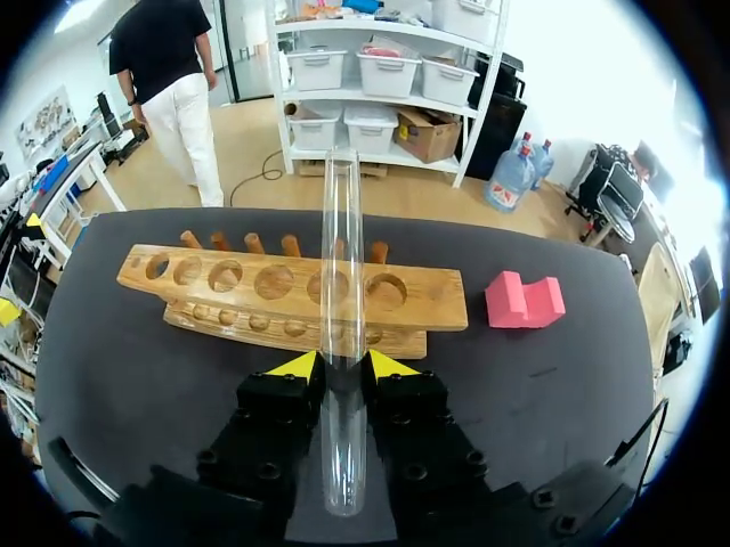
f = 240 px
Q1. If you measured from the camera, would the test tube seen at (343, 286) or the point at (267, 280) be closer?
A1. The test tube seen at (343, 286).

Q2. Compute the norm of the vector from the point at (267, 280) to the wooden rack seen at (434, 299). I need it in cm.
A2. 9.1 centimetres.

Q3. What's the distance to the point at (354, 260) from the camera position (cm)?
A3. 10.5 centimetres.

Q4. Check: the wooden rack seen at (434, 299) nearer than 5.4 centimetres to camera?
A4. No.

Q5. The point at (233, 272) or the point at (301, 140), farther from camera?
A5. The point at (301, 140).

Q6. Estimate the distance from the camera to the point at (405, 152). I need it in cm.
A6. 139.6 centimetres.

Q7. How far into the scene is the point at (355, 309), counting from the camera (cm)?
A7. 10.0 centimetres.

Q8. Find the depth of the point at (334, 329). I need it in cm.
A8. 9.6 centimetres.

